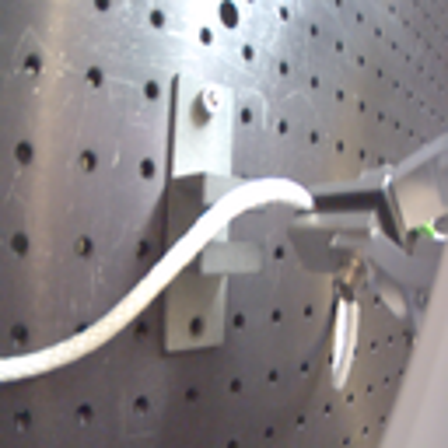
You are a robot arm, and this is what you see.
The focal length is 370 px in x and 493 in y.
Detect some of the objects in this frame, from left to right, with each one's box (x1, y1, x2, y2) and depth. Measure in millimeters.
metal bracket: [164, 77, 262, 354]; 158 mm
silver screw: [200, 84, 224, 116]; 156 mm

